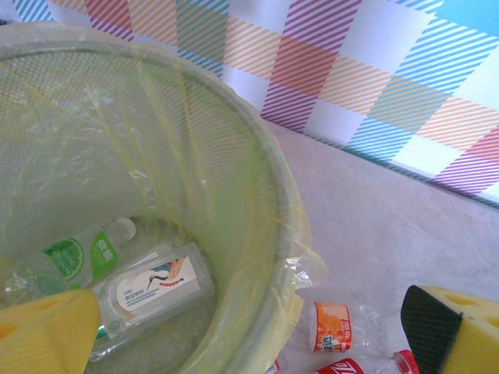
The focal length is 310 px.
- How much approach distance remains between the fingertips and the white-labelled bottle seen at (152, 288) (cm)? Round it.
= 16
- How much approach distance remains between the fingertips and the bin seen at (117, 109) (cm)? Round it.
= 20
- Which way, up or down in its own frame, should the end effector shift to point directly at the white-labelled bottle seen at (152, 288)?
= down
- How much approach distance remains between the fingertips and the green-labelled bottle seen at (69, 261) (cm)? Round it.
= 17
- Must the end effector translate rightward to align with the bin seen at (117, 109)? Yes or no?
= no
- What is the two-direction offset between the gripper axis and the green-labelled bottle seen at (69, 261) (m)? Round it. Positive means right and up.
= -0.18, -0.13
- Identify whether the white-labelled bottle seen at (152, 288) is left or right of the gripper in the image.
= left
